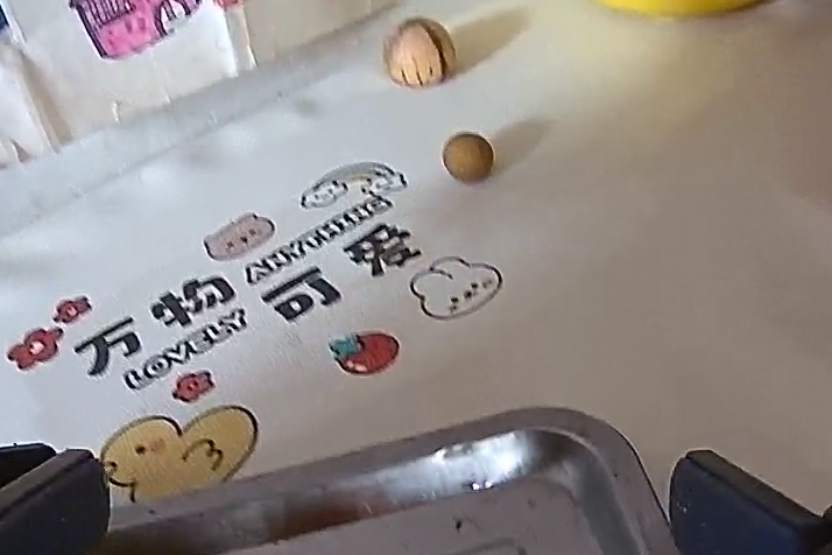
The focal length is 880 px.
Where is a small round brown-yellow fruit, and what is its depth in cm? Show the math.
Location: (421, 53)
Opposite edges: (385, 53), (456, 53)
Span in the image = 456 - 385 = 71 px
Actual span: about 4.6 cm
Distance = focal length * actual span / span in the image = 880 * 4.6 / 71 = 57.0 cm
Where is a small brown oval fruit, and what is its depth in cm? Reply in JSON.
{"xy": [466, 153], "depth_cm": 45.9}
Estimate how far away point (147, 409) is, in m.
0.377
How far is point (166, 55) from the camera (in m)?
0.534
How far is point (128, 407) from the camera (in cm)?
38.1
